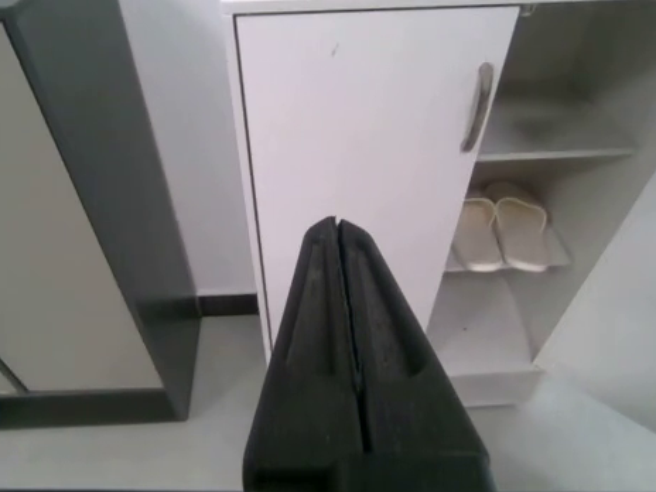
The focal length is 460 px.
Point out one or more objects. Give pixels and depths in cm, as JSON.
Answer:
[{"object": "handle", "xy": [477, 109], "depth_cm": 47.8}]

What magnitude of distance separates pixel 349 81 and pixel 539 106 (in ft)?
1.266

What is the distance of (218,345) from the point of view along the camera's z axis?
1.048 meters

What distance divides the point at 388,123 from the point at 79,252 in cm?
40.9

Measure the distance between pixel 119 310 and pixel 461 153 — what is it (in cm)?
51.0

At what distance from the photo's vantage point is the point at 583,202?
73.6 cm

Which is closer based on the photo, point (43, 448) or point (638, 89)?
point (638, 89)

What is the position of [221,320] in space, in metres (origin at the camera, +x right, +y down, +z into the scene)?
(-0.259, 0.180, 1.100)

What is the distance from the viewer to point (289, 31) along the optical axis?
0.411m

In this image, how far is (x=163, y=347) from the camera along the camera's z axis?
786mm

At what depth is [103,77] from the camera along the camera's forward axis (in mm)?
570

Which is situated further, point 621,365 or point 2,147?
point 621,365

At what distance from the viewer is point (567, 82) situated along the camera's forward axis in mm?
759

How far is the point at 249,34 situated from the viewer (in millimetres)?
409

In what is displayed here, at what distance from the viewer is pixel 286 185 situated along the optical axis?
1.727 feet

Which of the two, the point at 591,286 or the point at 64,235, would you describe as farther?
the point at 591,286

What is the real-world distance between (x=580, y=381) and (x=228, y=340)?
0.710 metres

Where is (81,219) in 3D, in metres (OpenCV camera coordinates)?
(-0.294, -0.031, 0.533)
